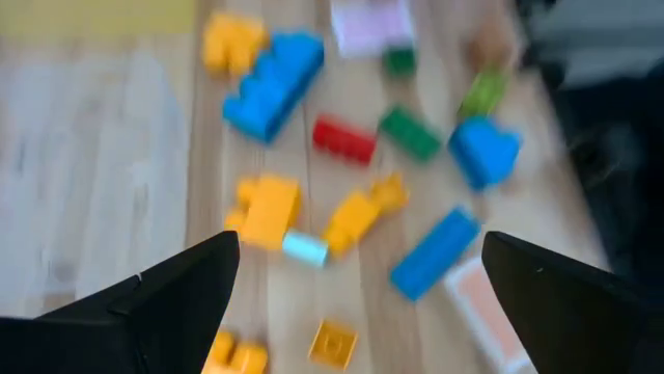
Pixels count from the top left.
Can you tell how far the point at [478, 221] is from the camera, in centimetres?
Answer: approx. 33.2 cm
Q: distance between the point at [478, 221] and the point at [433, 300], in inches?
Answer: approx. 3.6 in
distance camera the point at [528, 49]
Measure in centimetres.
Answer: approx. 40.5 cm
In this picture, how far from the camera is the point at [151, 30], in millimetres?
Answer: approx. 407 mm
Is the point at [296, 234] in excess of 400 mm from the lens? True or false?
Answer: false
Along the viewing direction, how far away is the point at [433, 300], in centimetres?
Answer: approx. 30.6 cm
